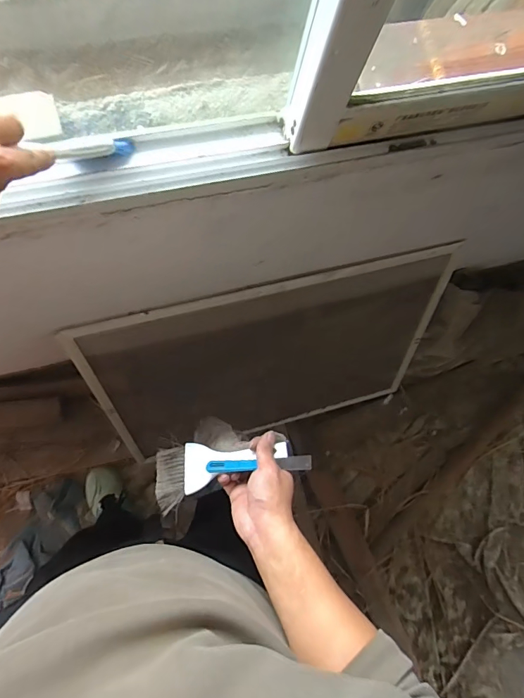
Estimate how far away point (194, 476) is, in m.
0.551
